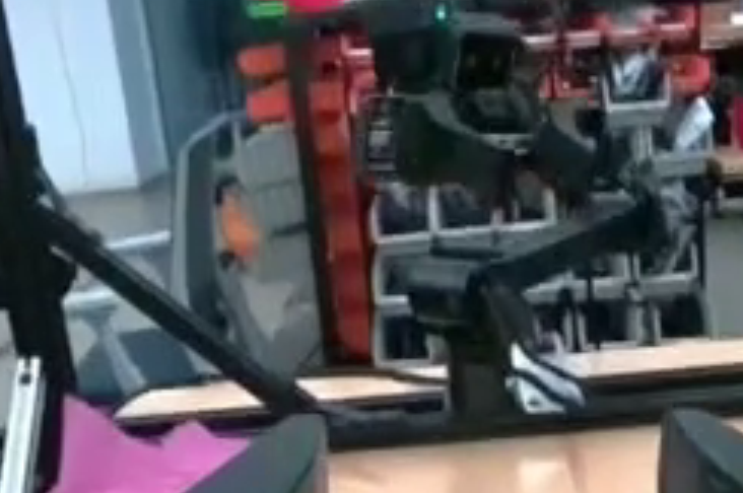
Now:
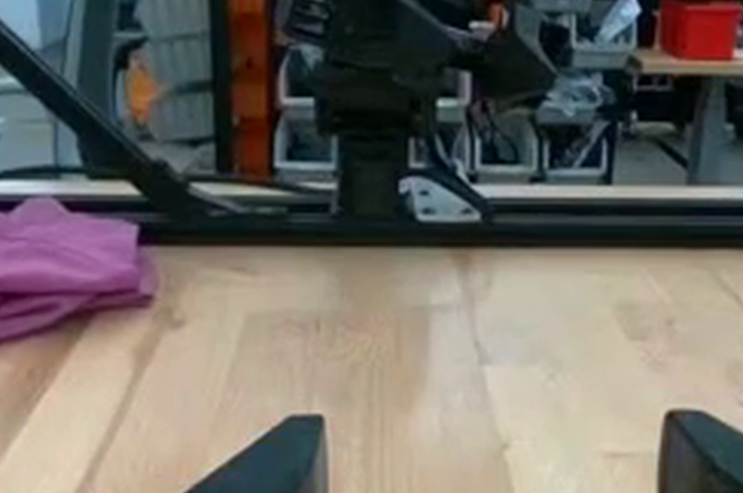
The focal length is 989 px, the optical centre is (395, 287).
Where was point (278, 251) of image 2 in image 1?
[401, 452]
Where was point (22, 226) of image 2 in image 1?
[177, 460]
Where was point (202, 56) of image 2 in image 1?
[295, 200]
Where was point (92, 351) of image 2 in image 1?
out of view
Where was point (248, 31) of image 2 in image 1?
[334, 170]
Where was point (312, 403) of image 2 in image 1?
out of view
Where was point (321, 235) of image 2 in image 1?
[439, 435]
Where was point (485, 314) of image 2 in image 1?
out of view
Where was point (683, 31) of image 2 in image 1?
out of view
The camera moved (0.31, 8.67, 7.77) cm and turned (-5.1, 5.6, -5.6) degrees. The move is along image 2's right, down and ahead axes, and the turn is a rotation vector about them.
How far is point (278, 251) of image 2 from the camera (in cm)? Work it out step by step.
In image 1: (401, 452)
Lens distortion: small
Corrected for the turn = (401, 452) rotated by (5.1, -5.6, 5.6) degrees = (293, 358)
Disparity in y = 358 - 251 = 107 px
Pixels from centre = 358 - 287 = 71 px
Depth = (focal length × move down - pixels from centre × move ahead) / disparity = (989 × 8.67 - 71 × 7.77) / 107 = (8574.63 - 551.67) / 107 = 8022.96 / 107 = 75.0 cm
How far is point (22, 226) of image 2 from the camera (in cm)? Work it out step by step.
In image 1: (177, 460)
Lens distortion: small
Corrected for the turn = (177, 460) rotated by (5.1, -5.6, 5.6) degrees = (64, 347)
Disparity in y = 347 - 226 = 121 px
Pixels from centre = 347 - 287 = 60 px
Depth = (focal length × move down - pixels from centre × move ahead) / disparity = (989 × 8.67 - 60 × 7.77) / 121 = (8574.63 - 466.2) / 121 = 8108.43 / 121 = 67.0 cm
